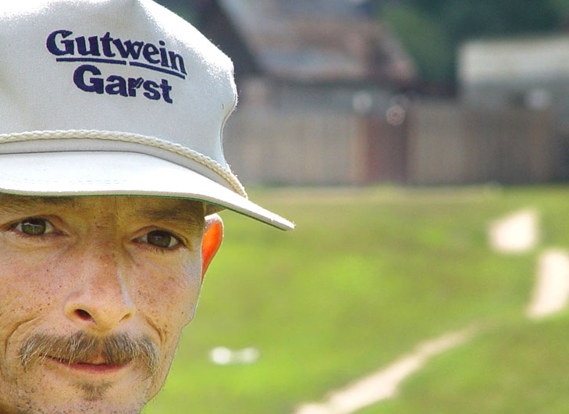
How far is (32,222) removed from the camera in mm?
2120

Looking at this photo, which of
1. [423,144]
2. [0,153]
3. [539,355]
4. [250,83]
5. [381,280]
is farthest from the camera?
[250,83]

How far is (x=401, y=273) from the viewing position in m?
25.4

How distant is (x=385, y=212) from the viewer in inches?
1243

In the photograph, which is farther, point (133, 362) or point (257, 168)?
point (257, 168)

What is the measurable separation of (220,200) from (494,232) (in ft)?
92.8

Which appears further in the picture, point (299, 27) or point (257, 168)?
point (299, 27)

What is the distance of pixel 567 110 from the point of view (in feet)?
151

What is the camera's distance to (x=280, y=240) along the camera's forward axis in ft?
91.7

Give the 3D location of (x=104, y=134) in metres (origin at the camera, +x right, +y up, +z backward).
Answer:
(-0.25, 0.10, -2.08)

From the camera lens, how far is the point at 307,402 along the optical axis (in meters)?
18.0

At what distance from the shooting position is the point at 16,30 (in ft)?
6.99

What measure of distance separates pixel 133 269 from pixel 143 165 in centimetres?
17

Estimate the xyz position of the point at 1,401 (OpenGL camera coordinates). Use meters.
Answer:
(-0.40, -0.28, -2.12)

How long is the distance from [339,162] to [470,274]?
59.7ft

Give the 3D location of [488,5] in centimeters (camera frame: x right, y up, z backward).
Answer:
(909, 900, -6667)

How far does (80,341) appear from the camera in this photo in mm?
2069

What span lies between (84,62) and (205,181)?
0.24 meters

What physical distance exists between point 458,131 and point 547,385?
24.9 metres

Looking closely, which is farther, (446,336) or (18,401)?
(446,336)

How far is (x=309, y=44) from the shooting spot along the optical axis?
54000 mm

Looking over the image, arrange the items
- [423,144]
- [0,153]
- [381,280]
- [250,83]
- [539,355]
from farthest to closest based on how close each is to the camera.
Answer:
[250,83], [423,144], [381,280], [539,355], [0,153]

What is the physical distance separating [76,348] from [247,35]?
5050 centimetres
